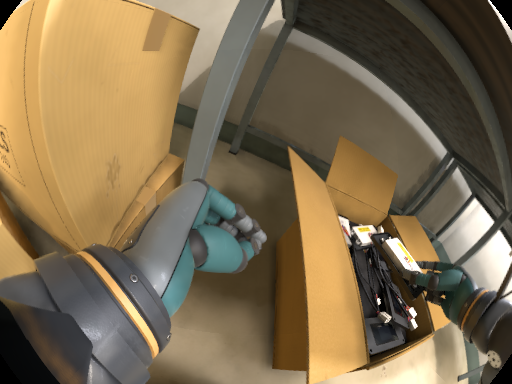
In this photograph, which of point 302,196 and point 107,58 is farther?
point 302,196

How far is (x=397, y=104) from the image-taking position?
0.68 meters

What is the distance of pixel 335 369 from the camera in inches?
3.78

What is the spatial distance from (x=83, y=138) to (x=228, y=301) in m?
0.44

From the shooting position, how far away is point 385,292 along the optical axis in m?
0.30

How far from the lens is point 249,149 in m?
0.99

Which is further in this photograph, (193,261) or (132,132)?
(132,132)

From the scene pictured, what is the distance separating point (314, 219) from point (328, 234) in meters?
0.04

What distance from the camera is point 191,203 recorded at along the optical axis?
0.11 m

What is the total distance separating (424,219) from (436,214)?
0.14 metres

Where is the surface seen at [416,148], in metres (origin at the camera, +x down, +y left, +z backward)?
(-0.262, -0.968, -0.777)

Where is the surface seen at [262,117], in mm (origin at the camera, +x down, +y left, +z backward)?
(-380, -33, -877)

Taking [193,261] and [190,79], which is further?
[190,79]

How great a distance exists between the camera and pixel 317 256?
0.19 m

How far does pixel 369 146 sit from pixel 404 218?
0.53m

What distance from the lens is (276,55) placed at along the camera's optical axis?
606 mm

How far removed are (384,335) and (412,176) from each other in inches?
43.17

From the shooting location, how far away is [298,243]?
1.482ft

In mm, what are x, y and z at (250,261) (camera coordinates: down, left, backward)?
(203, 16, -507)

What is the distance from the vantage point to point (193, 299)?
36.2cm

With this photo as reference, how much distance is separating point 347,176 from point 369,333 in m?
0.38

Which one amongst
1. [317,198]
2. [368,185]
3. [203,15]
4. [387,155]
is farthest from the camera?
[387,155]

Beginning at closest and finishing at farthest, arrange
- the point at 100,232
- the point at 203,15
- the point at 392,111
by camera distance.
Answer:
the point at 100,232, the point at 203,15, the point at 392,111
